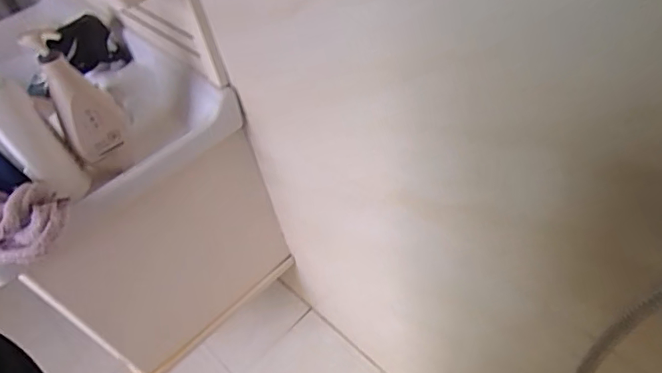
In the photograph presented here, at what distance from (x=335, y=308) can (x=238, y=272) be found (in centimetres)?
41.0

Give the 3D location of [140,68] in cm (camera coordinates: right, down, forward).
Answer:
(-42.8, -26.5, 111.4)

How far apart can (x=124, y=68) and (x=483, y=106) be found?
0.96 m

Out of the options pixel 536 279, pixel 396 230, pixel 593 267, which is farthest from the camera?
pixel 396 230

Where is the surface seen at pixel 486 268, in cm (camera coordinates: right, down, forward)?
(20.0, 10.6, 60.1)

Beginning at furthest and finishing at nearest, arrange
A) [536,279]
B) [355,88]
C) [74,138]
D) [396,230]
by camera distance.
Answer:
[74,138] > [396,230] > [355,88] > [536,279]

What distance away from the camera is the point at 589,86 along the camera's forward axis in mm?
379

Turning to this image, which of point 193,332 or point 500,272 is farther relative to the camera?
point 193,332

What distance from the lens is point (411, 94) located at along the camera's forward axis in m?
0.52

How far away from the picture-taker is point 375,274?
912 mm

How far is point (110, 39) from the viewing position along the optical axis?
44.57 inches

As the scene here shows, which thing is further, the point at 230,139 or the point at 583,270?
the point at 230,139

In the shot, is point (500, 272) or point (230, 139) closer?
point (500, 272)

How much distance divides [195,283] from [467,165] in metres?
0.82

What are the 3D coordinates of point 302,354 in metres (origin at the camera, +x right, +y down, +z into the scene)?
(-0.086, 0.524, 1.469)

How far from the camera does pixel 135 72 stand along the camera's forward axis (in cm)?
111.3

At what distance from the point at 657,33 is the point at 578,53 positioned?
2.15 inches

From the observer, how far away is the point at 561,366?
595mm

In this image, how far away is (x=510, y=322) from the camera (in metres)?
0.63

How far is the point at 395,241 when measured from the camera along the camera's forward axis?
29.46 inches

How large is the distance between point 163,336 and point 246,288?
0.743 ft

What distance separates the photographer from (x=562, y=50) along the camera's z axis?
1.244 ft

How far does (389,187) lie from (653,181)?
346 millimetres
